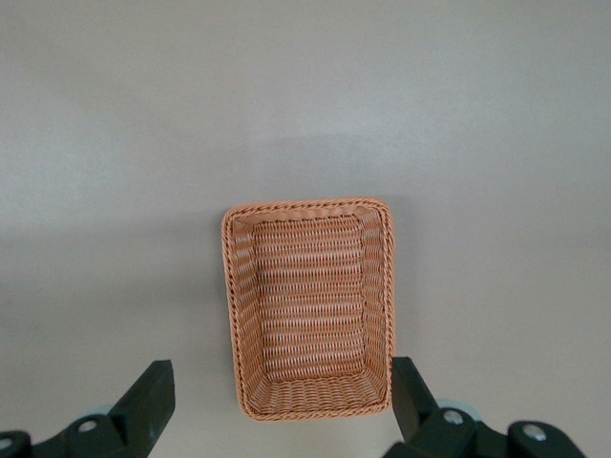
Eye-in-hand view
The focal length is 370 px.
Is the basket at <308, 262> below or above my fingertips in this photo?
Above.
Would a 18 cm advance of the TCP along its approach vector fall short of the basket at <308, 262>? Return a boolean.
True
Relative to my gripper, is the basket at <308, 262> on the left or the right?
Right.
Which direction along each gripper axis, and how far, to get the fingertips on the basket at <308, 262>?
1.6 cm right, then 4.1 cm down, then 42.1 cm forward.
